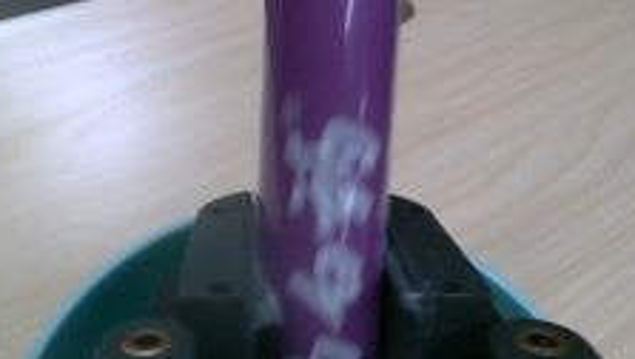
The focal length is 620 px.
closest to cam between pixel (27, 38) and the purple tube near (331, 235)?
the purple tube near (331, 235)
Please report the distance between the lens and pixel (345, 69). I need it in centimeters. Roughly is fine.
around 8 cm
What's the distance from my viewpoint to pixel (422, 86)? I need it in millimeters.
around 333 mm
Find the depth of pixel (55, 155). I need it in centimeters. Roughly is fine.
around 26 cm
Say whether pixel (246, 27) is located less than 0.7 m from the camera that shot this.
yes
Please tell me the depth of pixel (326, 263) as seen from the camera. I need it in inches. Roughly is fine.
around 3 in
